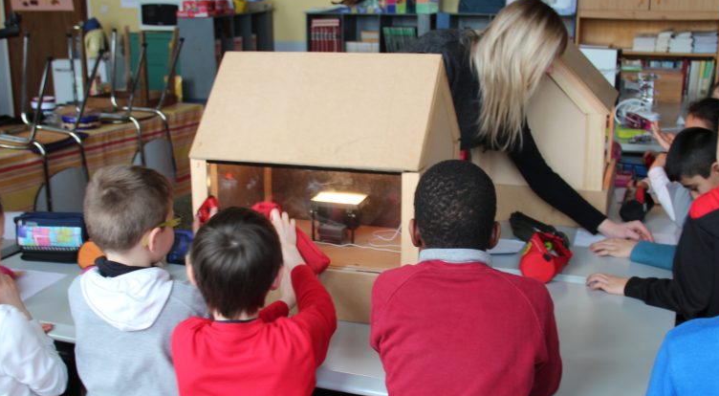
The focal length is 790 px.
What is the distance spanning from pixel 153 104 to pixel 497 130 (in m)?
2.84

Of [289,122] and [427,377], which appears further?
[289,122]

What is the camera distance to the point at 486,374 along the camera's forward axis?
1.20 meters

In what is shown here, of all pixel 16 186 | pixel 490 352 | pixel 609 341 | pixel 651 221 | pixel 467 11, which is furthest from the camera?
pixel 467 11

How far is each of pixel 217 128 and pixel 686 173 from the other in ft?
4.06

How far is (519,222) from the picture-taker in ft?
7.42

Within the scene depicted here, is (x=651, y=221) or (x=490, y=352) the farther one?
(x=651, y=221)

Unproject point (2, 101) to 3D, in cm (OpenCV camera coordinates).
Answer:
(-308, -83, 680)

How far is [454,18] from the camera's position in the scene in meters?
5.83

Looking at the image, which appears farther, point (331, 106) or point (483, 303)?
point (331, 106)

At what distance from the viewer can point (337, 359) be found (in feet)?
5.10

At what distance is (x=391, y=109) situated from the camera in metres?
1.69

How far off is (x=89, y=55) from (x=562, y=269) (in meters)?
4.94

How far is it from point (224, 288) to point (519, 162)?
1.31 metres

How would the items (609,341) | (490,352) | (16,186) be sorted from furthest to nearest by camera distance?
(16,186), (609,341), (490,352)

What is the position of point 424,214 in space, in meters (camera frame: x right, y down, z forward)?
(0.11, 0.03, 1.32)

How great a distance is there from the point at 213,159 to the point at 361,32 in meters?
4.43

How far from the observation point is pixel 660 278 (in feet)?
6.18

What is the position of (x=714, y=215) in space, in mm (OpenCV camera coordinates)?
(742, 37, 1654)

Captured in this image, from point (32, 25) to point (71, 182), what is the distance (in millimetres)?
3828

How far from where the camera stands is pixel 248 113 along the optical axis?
1.79 meters

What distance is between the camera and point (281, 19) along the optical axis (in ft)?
21.4

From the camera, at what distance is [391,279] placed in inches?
52.7
